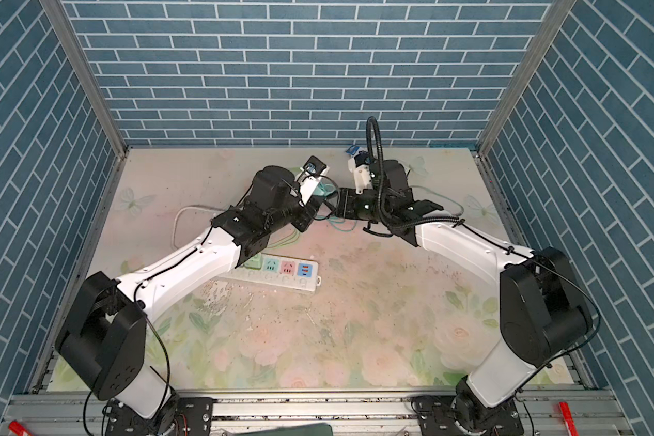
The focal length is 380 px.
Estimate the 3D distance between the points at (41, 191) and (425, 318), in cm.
93.4
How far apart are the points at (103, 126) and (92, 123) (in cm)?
5.6
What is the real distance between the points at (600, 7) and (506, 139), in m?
0.421
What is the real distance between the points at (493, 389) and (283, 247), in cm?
54.7
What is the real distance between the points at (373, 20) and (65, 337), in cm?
90.9
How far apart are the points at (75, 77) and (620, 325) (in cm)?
139.0
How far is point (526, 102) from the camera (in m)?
1.077
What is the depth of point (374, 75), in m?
1.071
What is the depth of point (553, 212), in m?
0.950
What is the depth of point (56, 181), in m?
0.934
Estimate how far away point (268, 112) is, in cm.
118.1
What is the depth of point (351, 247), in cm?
100.7
